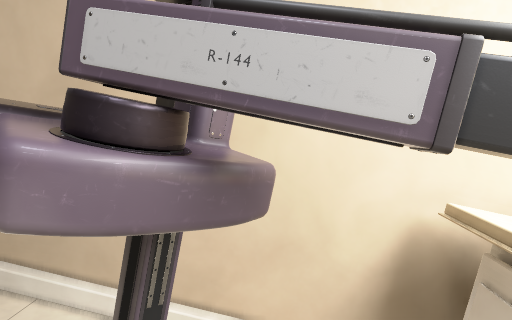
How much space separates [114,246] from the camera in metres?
1.516

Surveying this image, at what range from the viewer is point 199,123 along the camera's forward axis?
522 mm

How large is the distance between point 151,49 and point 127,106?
0.063m

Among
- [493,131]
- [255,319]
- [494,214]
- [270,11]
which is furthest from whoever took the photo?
[255,319]

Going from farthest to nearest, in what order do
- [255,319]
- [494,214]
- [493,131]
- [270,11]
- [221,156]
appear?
1. [255,319]
2. [494,214]
3. [221,156]
4. [270,11]
5. [493,131]

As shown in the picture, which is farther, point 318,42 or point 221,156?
point 221,156

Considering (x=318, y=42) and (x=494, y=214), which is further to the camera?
(x=494, y=214)

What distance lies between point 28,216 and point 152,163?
115mm

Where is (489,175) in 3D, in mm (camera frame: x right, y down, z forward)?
(1019, 68, 1355)

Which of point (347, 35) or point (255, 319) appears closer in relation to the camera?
point (347, 35)

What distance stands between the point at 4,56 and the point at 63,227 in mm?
1635

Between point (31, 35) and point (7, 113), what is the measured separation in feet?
4.418

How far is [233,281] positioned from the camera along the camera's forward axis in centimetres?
149.1

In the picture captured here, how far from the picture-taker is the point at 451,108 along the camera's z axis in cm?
24.6

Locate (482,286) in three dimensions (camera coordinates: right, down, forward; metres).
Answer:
(0.791, 0.442, 1.085)

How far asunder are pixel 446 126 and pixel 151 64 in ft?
0.913

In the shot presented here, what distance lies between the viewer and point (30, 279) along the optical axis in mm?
1490

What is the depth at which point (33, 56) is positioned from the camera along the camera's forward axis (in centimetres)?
144.7

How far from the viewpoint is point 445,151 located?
25.1 centimetres

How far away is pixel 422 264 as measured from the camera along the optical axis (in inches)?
55.78

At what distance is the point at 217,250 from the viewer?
1481mm

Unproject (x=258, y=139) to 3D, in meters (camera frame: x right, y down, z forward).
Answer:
(0.011, -0.093, 1.411)

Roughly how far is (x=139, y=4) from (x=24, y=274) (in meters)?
1.697
